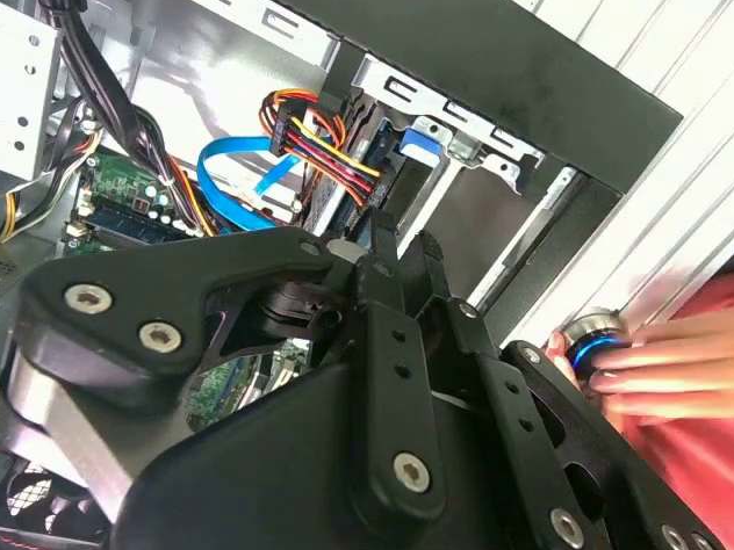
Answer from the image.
closest to cam between the point at (16, 194) and the point at (306, 311)? Tell me briefly.
the point at (306, 311)
In this picture, how far from the camera is the point at (78, 51)? Tell me briefly.
Depth: 18.7 centimetres.
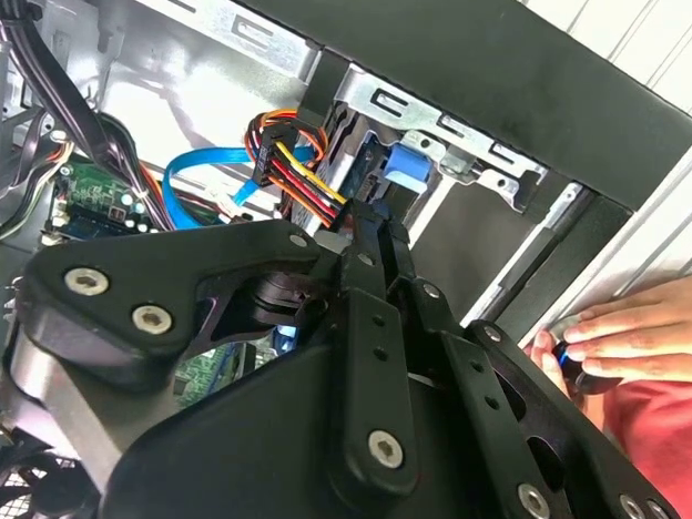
closest to cam between the point at (156, 135) and the point at (474, 219)? Tell me briefly.
the point at (474, 219)
In this picture, how far from the camera is the point at (353, 428)? Tell me briefly.
Depth: 6.4 centimetres.
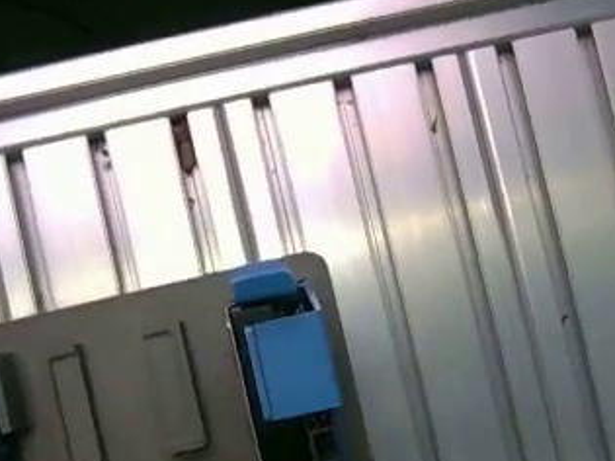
closest to cam between the point at (297, 411) and the point at (252, 108)? Tell me briefly.
the point at (297, 411)
In this picture, how far from the camera is the point at (362, 32)? Tell me briefly.
Depth: 38.9 centimetres.
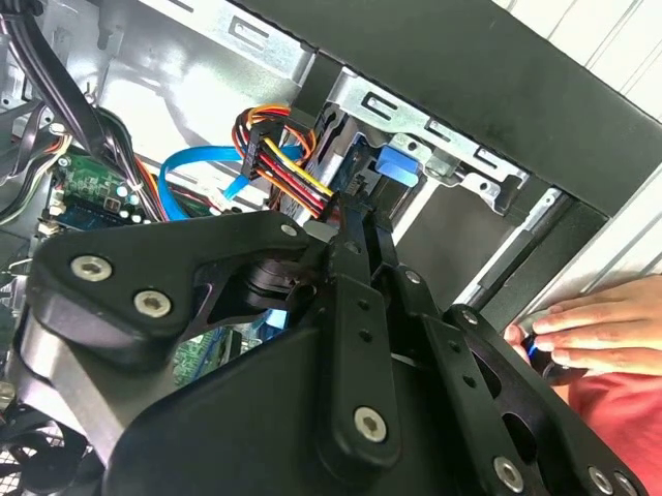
closest to cam between the point at (365, 197) and the point at (198, 347)? Tell me briefly.
the point at (365, 197)
In this picture, how far from the camera is the point at (362, 359)? Tell me briefly.
Depth: 7.5 centimetres.
